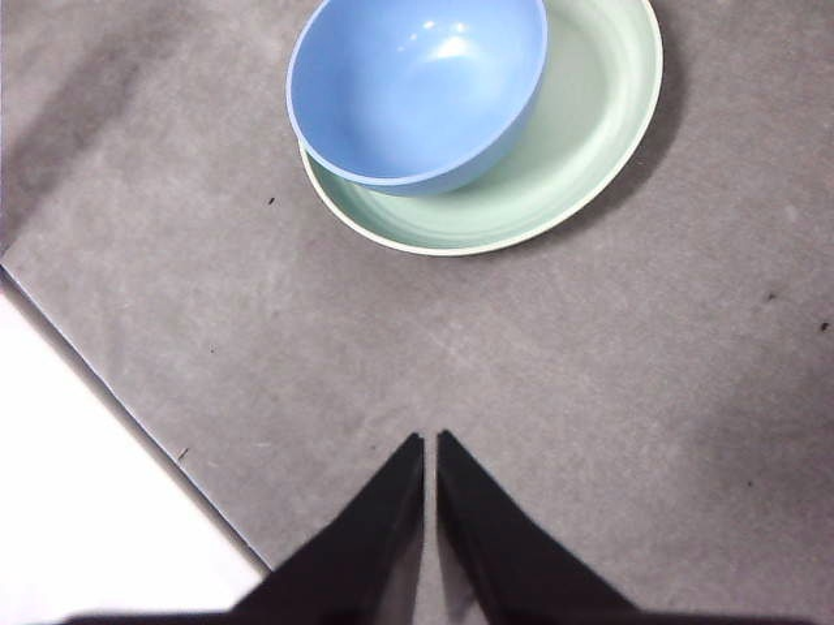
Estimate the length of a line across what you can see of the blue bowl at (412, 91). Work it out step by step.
Real size ≈ 12.9 cm
Edge pixels: (287, 97), (534, 97)
Size in pixels = 534 - 287 = 247 px
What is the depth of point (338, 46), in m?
0.334
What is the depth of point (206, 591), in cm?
31.1
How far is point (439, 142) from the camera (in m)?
0.337
